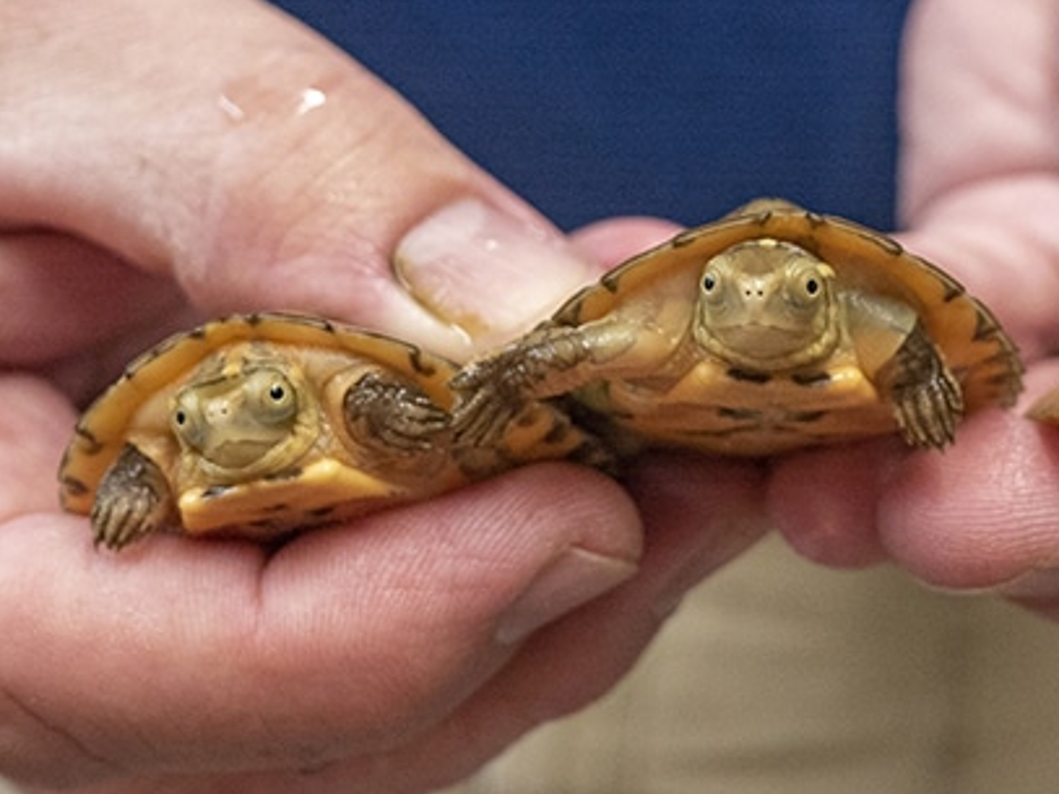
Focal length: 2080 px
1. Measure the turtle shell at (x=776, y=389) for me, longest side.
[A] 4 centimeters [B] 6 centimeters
A
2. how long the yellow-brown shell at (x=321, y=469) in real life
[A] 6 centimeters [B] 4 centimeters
B
